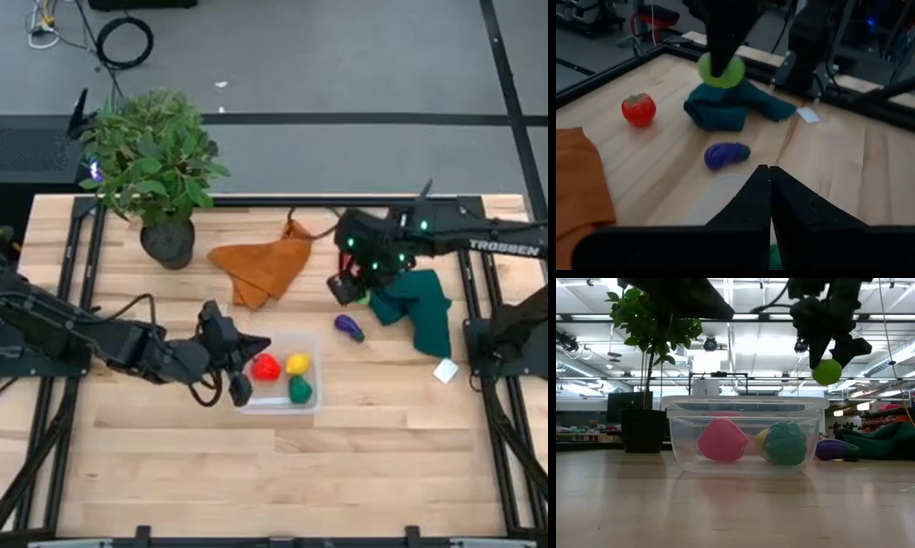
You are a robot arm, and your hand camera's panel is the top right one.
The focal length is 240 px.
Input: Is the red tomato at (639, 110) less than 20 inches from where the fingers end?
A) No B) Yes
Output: B
